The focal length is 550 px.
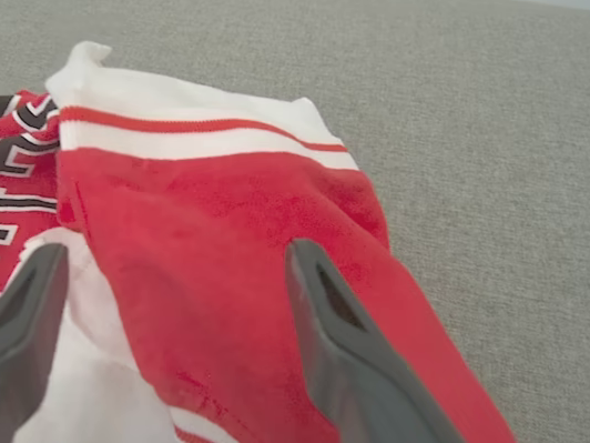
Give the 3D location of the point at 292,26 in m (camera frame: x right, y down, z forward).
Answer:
(-0.002, -0.122, 0.348)

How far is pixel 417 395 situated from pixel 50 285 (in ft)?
0.212

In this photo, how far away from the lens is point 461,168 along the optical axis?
267 millimetres

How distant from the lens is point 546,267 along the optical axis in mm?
236

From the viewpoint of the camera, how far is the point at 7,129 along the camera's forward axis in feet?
0.649

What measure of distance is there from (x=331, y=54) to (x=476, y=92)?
8.1 centimetres

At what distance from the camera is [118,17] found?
1.122 feet

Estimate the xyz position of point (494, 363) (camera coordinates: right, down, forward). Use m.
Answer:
(0.071, 0.052, 0.208)

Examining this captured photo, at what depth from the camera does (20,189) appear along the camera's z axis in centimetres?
19.0

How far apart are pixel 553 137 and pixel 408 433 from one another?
0.821ft

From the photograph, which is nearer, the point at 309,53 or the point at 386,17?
the point at 309,53

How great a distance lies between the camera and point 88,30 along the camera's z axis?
32.5cm

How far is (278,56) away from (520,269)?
0.174 meters

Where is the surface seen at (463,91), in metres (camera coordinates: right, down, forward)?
(0.087, -0.068, 0.308)

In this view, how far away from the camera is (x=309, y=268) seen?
10.3 centimetres

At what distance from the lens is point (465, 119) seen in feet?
0.957

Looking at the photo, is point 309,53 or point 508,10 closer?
point 309,53

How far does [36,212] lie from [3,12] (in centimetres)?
22.7

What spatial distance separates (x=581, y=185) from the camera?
26.7 cm

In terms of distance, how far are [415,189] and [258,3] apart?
19.3 cm
